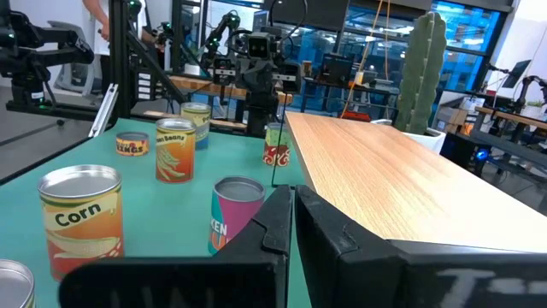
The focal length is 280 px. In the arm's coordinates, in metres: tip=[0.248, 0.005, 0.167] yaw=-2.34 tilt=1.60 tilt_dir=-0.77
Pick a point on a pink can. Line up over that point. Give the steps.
Pink can: at (235, 212)
Where the gripper would land: (285, 260)
Gap right in the image ≈ -0.033 m
Gap up in the image ≈ 0.166 m
Image right, in the arm's axes = (cos(yaw), sin(yaw)) = (cos(-2.34), sin(-2.34)) = (-0.696, -0.718)
Image up, in the arm's axes = (-sin(yaw), cos(yaw)) = (0.718, -0.696)
Move = gap right * image right + gap up * image up = -0.033 * (-0.696, -0.718) + 0.166 * (0.718, -0.696) = (0.142, -0.092) m
Goal = tip + move = (0.248, 0.005) + (0.142, -0.092) = (0.390, -0.087) m
Length of the move = sqrt(0.142^2 + (-0.092)^2) = 0.169 m
Lined up to begin with (within 0.02 m)? 0.169 >= 0.02, so no
